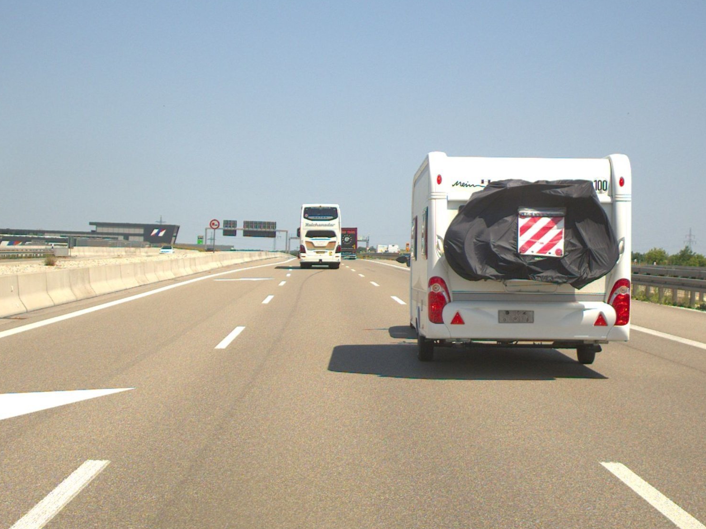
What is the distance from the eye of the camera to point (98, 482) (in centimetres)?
1026

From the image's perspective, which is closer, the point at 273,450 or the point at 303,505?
the point at 303,505

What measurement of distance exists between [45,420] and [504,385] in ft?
18.1

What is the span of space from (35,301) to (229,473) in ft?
77.3

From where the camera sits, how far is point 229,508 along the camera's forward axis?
937cm

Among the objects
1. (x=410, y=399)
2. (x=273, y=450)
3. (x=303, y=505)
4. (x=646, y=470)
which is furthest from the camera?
(x=410, y=399)

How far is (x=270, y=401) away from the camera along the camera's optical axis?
15.5 meters

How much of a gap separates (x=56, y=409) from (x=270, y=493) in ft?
16.8

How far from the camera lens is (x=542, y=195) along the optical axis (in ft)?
54.2

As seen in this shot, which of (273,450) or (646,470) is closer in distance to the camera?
(646,470)

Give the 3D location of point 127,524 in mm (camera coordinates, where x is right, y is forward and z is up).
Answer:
(-1192, 8623, -1365)

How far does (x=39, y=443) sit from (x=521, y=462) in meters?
3.61

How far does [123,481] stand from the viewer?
10332 millimetres

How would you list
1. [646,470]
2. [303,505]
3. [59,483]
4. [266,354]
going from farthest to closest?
[266,354], [646,470], [59,483], [303,505]

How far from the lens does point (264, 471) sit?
10803mm

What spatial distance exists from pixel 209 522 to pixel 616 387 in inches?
358

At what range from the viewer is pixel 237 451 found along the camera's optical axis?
11.8 metres

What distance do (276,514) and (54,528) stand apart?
1305mm

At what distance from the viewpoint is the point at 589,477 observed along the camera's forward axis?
35.4 feet

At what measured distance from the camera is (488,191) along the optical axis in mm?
16876

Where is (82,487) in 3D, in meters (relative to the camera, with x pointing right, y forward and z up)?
(-1.67, 10.05, -1.36)

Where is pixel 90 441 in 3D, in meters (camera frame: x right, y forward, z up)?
(-1.99, 12.34, -1.33)

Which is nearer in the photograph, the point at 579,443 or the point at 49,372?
the point at 579,443
